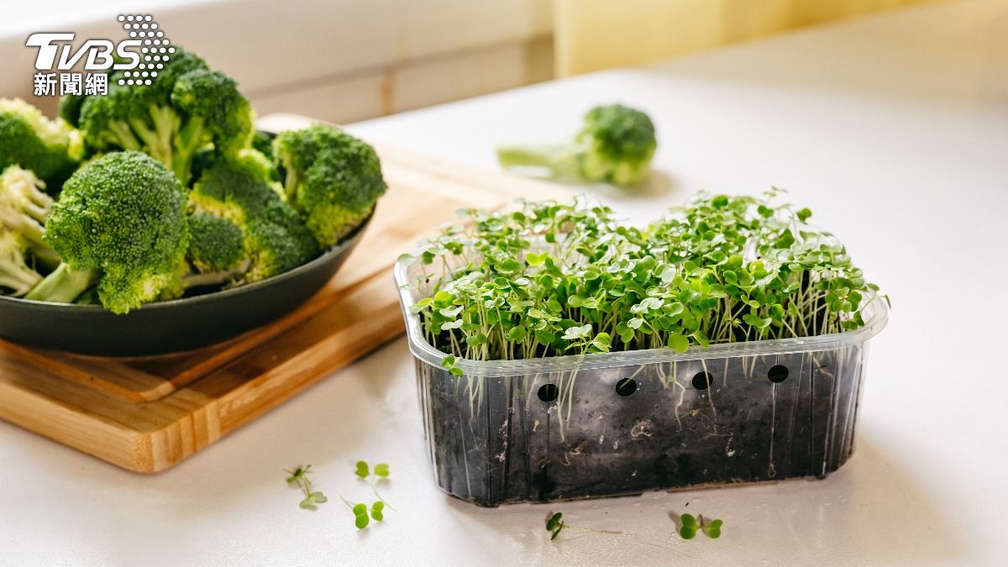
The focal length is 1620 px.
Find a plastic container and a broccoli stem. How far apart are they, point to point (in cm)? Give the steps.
Plastic container: pixel (641, 414), depth ≈ 58.6 cm
Broccoli stem: pixel (543, 157), depth ≈ 91.2 cm
Offset in the image plane ≈ 12.1 cm
Depth offset = 91.2 - 58.6 = 32.6 cm
Straight-line distance = √(offset in the image plane² + depth offset²) = √(12.1² + 32.6²) = 34.8 cm
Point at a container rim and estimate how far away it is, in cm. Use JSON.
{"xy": [630, 358], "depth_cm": 57.5}
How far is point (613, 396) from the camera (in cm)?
58.2
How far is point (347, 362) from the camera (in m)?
0.698
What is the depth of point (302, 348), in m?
0.681
